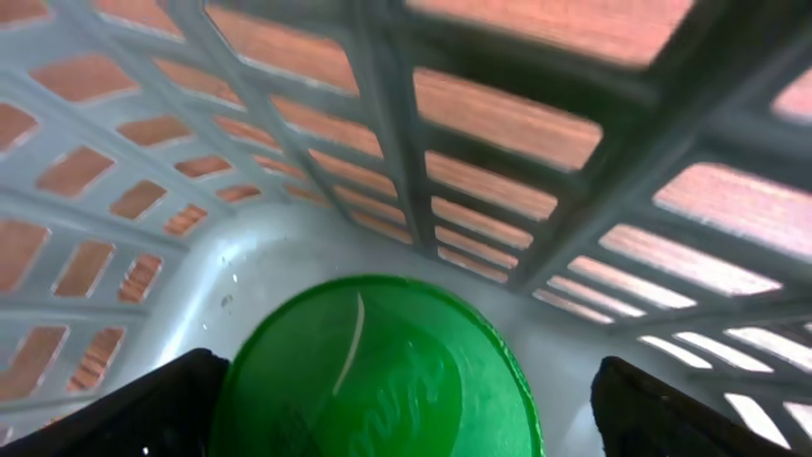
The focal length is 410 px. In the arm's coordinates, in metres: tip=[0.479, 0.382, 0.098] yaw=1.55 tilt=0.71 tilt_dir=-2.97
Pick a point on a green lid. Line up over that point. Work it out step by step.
Green lid: pixel (376, 373)
Spot straight below the gripper: (403, 375)
Error right in the image ≈ -0.003 m
Error up in the image ≈ 0.002 m
Image right, in the arm's axes = (cos(yaw), sin(yaw)) = (cos(1.55), sin(1.55)) = (0.021, 1.000)
Image up, in the arm's axes = (-sin(yaw), cos(yaw)) = (-1.000, 0.021)
Move = error right * image right + error up * image up = -0.003 * (0.021, 1.000) + 0.002 * (-1.000, 0.021) = (-0.002, -0.003) m
Goal = tip + move = (0.479, 0.382) + (-0.002, -0.003) = (0.477, 0.379) m
Distance to move = sqrt((-0.002)^2 + (-0.003)^2) = 0.004 m
Lined up before the move (within 0.02 m)? 0.004 < 0.02, so yes
